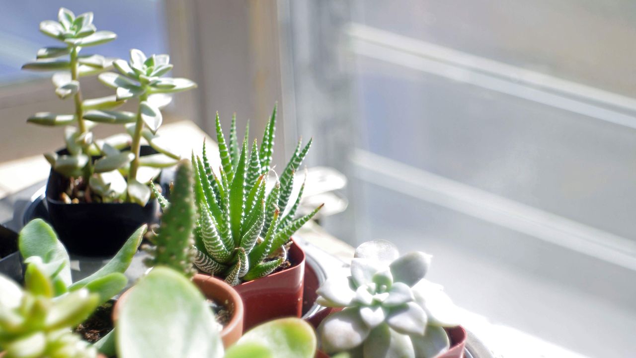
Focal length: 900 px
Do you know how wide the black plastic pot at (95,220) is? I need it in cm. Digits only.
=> 6.6
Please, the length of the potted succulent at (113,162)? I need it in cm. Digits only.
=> 14.8
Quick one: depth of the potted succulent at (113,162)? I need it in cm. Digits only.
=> 53.5
